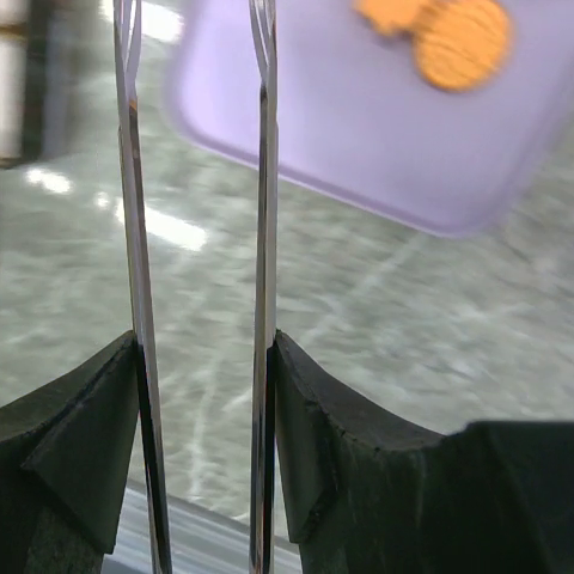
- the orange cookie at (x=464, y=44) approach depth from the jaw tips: 0.181 m.
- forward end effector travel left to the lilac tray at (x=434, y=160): 0.159 m.
